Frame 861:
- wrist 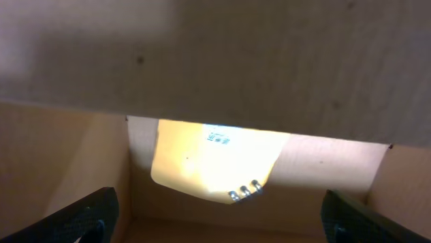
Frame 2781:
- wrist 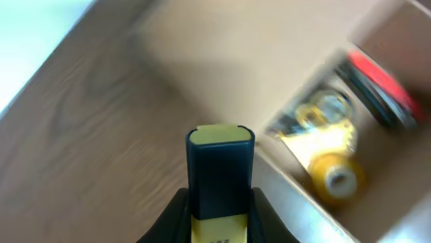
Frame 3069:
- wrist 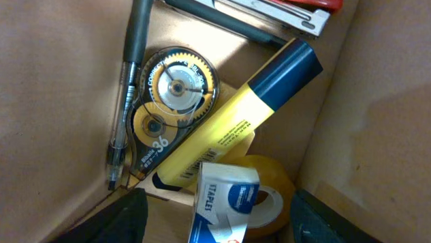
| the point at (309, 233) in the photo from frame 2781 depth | 11.0 inches |
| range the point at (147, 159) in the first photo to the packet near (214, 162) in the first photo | 2.1 inches |
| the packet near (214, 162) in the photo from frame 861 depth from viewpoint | 5.6 inches |
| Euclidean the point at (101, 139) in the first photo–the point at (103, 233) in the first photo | 2.2 inches |
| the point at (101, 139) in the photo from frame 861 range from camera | 5.0 inches |
